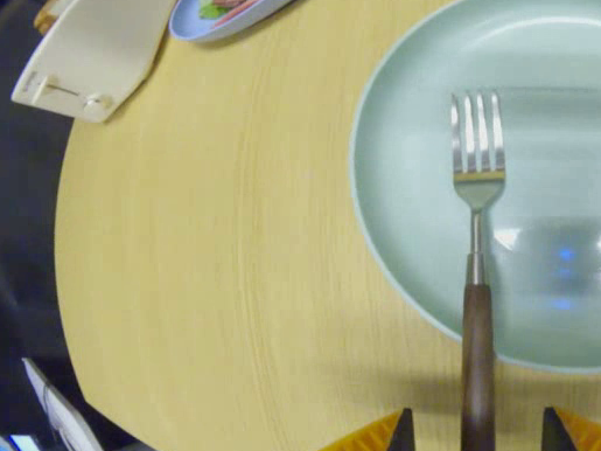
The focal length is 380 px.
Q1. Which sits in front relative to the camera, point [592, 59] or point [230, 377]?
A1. Point [592, 59].

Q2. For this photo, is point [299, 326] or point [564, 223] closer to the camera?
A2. Point [564, 223].

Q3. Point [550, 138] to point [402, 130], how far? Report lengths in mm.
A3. ~70 millimeters.

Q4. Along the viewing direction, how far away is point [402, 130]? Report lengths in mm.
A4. ~171 millimeters.

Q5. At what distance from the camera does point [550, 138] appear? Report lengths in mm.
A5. ~138 millimeters.

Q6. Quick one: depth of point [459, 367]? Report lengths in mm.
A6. ~152 millimeters.

